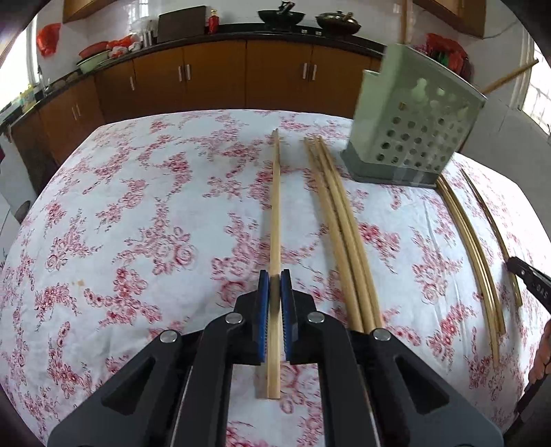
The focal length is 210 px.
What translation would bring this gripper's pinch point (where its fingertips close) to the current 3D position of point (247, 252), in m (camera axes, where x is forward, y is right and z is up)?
(0.013, -0.019, 0.015)

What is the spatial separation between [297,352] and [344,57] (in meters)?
1.409

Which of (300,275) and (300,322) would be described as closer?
(300,322)

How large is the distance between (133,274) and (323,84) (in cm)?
137.3

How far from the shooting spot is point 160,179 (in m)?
0.184

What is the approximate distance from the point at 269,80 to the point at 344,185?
47.64 inches

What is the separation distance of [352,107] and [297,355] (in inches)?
58.57

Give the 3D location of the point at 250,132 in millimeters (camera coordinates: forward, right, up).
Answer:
(244, -29, 112)

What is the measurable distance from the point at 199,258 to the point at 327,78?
1344mm

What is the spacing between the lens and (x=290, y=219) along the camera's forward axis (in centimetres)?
16.4

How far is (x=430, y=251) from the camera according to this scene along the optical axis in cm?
15.3

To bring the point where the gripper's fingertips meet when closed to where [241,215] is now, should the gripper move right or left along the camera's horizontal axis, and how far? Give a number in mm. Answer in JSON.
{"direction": "left", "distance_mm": 26}

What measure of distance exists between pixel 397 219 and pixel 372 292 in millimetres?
85

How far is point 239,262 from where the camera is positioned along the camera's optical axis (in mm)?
138

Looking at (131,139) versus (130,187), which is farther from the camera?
(131,139)

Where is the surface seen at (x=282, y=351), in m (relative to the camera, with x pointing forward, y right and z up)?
(0.103, 0.004, -0.071)

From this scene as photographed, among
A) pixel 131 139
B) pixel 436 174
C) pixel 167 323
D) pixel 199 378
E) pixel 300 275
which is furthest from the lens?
pixel 131 139

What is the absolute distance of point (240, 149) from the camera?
0.221 metres

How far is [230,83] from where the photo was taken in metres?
1.074

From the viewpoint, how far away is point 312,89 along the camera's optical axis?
3.672 feet

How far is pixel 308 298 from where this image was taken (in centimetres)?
9.3

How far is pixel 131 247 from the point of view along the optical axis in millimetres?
136

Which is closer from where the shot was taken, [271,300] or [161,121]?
[271,300]

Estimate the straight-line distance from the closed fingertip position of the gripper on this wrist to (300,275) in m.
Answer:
0.017

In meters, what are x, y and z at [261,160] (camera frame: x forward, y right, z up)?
(0.210, -0.013, 0.064)

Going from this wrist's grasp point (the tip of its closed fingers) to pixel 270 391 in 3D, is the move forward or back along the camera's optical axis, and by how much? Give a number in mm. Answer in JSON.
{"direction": "back", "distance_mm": 44}

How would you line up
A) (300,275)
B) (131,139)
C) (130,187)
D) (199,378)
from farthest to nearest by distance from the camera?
(131,139) → (130,187) → (300,275) → (199,378)
